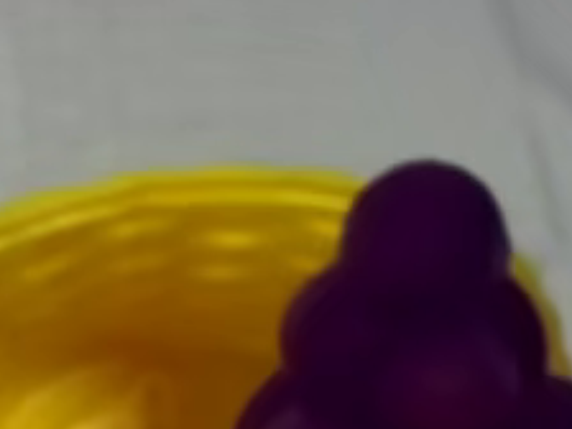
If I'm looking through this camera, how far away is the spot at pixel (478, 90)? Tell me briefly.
Roughly 13.8 inches from the viewpoint.

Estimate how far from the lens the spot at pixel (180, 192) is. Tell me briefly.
8.8 inches from the camera.

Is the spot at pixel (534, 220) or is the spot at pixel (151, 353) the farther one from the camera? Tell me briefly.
The spot at pixel (534, 220), I'd say.

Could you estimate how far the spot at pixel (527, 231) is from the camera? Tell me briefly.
Around 13.2 inches.

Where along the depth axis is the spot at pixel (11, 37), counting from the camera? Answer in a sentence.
The depth is 13.4 inches.

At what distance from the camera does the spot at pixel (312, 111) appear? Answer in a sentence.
It's roughly 13.4 inches from the lens.

